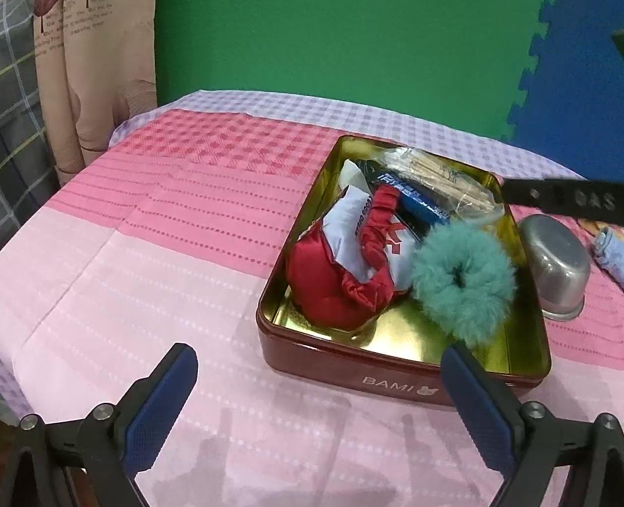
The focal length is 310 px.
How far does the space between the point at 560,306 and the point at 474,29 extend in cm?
46.1

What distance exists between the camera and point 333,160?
283 mm

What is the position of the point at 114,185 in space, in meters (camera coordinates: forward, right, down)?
(0.312, -0.242, -0.084)

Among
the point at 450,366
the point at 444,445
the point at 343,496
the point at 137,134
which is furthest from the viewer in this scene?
the point at 137,134

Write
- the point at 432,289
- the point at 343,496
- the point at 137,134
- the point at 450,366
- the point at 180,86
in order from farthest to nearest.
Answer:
the point at 180,86
the point at 137,134
the point at 432,289
the point at 343,496
the point at 450,366

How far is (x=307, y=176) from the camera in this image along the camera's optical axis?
1.096ft

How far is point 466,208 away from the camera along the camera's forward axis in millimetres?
215

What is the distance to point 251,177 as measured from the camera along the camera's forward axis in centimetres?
32.6

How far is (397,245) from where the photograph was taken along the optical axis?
0.224m

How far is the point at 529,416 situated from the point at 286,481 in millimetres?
128

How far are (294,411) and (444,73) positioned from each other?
0.553 meters

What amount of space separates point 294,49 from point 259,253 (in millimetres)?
451

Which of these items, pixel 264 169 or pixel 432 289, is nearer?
pixel 432 289

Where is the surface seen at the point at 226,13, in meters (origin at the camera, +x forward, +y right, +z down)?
(0.454, -0.173, -0.479)

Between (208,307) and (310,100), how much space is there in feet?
1.487

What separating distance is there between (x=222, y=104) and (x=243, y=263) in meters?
0.396

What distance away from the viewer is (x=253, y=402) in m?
0.162

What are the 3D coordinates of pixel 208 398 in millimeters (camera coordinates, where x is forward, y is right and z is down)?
(161, -62, 86)

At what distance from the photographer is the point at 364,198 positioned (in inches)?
9.19

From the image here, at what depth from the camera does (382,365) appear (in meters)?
0.141

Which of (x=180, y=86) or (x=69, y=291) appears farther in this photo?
(x=180, y=86)

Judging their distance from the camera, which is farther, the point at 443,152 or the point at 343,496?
the point at 443,152

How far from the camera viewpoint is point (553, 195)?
0.360ft
